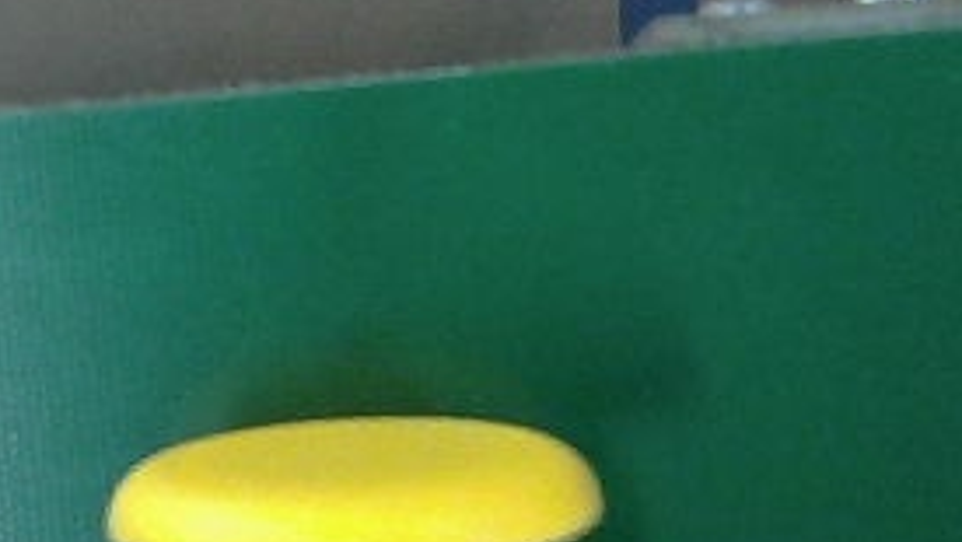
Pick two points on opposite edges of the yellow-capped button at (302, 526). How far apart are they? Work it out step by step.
True size ≈ 4.3 cm
Edge pixels: (110, 535), (599, 513)
Size in pixels = √((599 - 110)² + (535 - 513)²) = 489 px
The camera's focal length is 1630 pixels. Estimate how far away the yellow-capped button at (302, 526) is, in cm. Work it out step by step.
Depth = focal length × true size / size in pixels = 1630 × 4.3 / 489 = 14.3 cm
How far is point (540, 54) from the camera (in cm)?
22.1
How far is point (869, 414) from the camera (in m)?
0.151
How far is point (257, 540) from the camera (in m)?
0.132
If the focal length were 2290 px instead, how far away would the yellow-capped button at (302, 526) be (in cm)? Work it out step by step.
Depth = focal length × true size / size in pixels = 2290 × 4.3 / 489 = 20.1 cm
